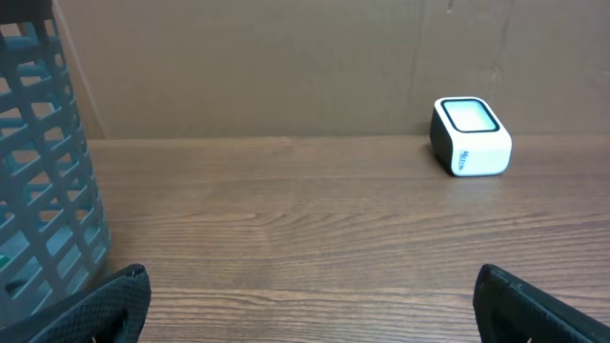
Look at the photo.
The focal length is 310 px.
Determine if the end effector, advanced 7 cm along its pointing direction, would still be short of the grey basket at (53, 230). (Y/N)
Y
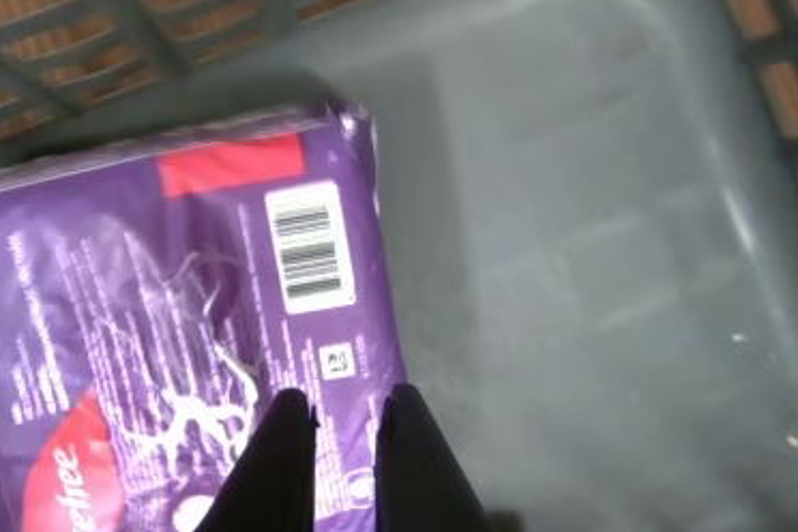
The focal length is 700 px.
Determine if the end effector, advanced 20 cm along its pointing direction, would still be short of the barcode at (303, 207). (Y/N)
N
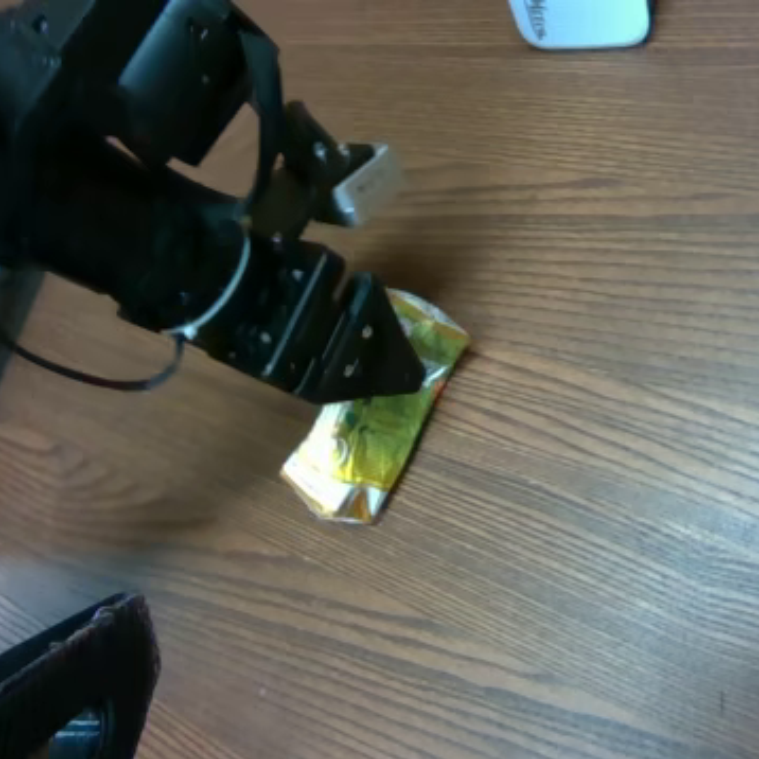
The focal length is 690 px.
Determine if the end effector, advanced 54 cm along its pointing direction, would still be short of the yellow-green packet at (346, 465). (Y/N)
N
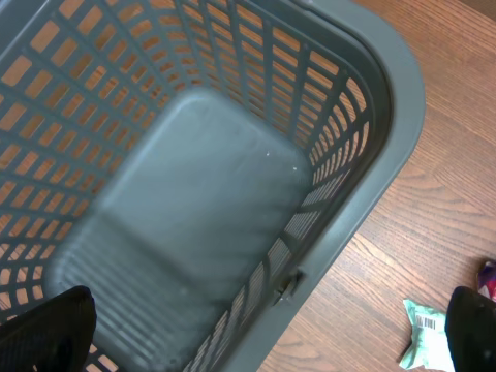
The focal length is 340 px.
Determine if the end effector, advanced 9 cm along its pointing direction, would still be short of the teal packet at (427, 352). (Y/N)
Y
